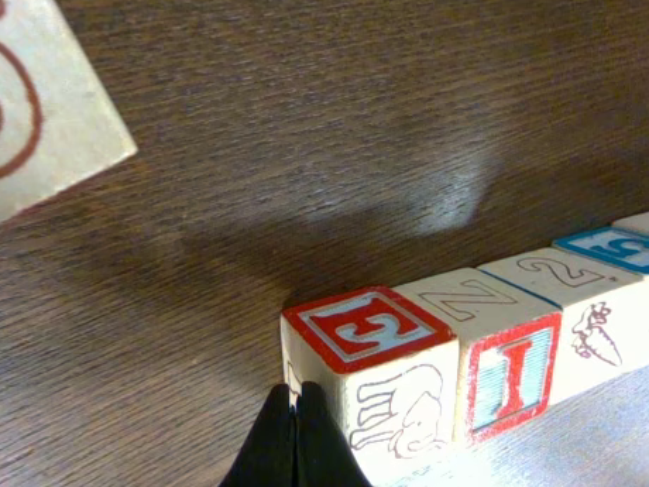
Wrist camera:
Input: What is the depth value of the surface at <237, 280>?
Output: 103 mm
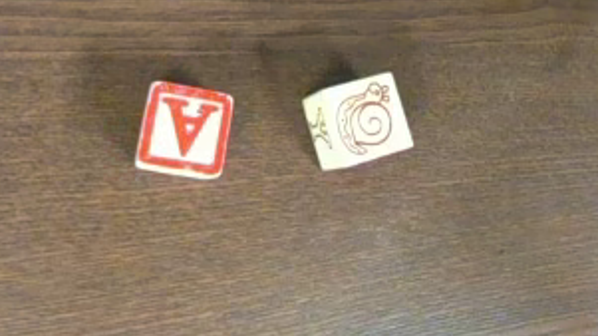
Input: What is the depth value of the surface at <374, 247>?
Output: 276 mm
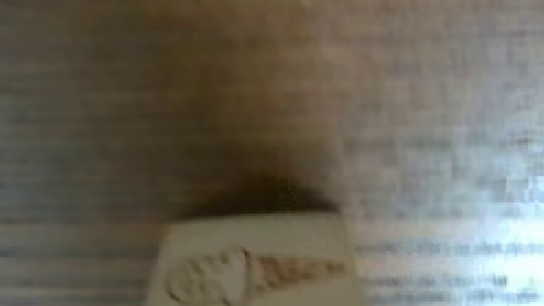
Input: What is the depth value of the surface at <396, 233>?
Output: 100 mm
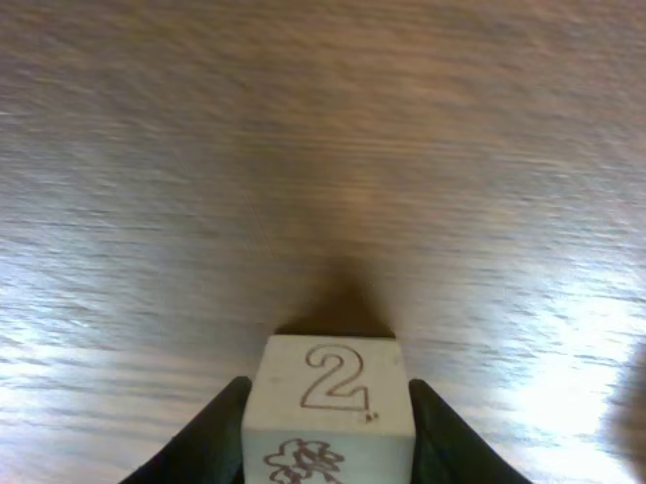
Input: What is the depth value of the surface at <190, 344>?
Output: 106 mm
